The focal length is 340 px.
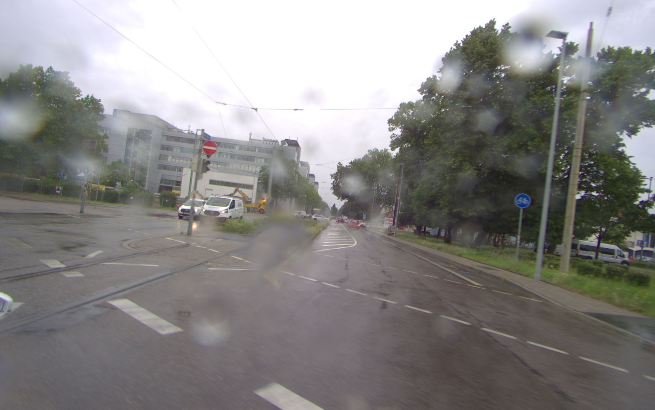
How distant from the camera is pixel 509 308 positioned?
307 inches

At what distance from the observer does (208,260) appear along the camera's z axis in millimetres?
8590

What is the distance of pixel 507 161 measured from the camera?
111ft

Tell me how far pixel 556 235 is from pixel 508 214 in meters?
4.37

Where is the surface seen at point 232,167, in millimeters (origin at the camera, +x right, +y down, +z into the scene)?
(-4104, -1925, 14386)

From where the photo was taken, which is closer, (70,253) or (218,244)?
(70,253)

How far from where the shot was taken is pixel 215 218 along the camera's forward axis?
22126 mm

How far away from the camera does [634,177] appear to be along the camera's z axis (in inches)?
1041

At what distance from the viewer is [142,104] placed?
12733 millimetres

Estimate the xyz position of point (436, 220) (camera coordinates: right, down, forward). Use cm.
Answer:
(1149, 63, 3610)

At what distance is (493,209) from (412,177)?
74.3 feet

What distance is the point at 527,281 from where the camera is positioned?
11937 millimetres

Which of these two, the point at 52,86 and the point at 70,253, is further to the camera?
the point at 52,86

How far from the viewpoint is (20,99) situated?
42.5m

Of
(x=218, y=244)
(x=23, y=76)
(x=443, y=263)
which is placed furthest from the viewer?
(x=23, y=76)

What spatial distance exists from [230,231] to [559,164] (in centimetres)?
2586

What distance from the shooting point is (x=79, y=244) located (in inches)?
335

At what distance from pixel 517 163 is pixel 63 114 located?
5675 cm

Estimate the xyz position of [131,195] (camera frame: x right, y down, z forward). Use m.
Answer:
(-24.12, -2.16, 41.04)

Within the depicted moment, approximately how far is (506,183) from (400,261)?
2723 centimetres

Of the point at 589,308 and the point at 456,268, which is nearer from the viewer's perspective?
the point at 589,308

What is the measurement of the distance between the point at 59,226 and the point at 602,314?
17.0 metres

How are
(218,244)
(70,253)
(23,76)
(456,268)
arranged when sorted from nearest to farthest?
1. (70,253)
2. (218,244)
3. (456,268)
4. (23,76)
